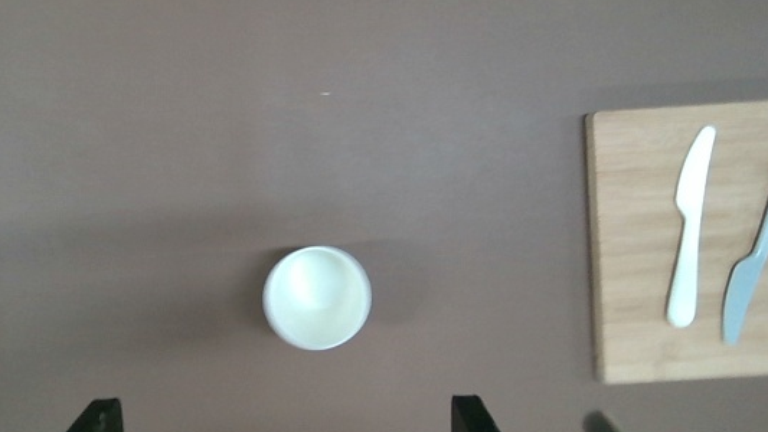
**Question:** How far ahead of the fingertips, along the gripper's axis, is the white cup at 317,290?
**Answer:** 29.1cm

**Question:** Could you work out how far sideways the hand needs to shift to line up with the white cup at 317,290?
**Answer:** right: 0.9cm

